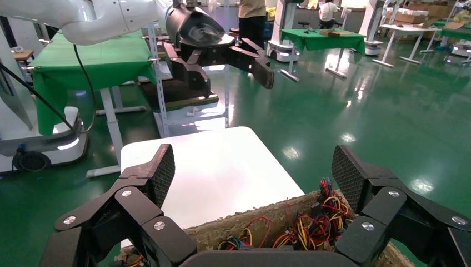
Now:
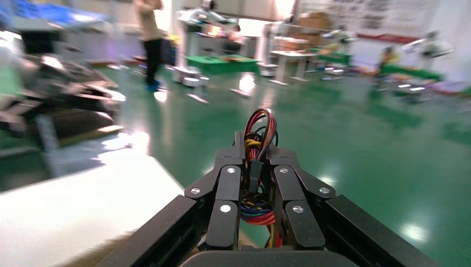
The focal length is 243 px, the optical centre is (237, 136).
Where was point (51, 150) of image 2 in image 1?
[162, 110]
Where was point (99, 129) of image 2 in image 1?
[200, 97]
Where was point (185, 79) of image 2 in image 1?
[277, 53]
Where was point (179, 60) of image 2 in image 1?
[273, 33]
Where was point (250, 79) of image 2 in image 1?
[346, 57]
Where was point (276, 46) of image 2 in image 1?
[384, 19]
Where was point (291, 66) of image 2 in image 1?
[403, 44]
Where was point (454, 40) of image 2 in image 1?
out of view
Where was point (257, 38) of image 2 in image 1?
[362, 10]
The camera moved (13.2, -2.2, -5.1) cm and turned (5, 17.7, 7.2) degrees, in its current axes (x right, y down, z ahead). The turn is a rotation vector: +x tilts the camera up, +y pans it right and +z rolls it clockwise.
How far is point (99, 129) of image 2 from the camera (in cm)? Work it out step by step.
Same point in image 1: (200, 97)
Lens distortion: small
With the camera's turn undone = (200, 97) rotated by (-5, -17.7, -7.2) degrees = (114, 126)
Shift in x = 114 − 99 = 15 px
Pixels from centre = 114 − 237 = -123 px
Depth = (focal length × move right − pixels from centre × move ahead) ÷ shift = (243 × 13.2 − (-123) × (-5.1)) ÷ 15 = (3207.6 − 627.3) ÷ 15 = 2580.3 ÷ 15 = 172.0 cm
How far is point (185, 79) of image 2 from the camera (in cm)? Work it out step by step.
Same point in image 1: (277, 53)
Lens distortion: small
With the camera's turn undone = (277, 53) rotated by (-5, -17.7, -7.2) degrees = (192, 76)
Shift in x = 192 − 185 = 7 px, too small to triangulate
Depth ≈ 376.0 cm
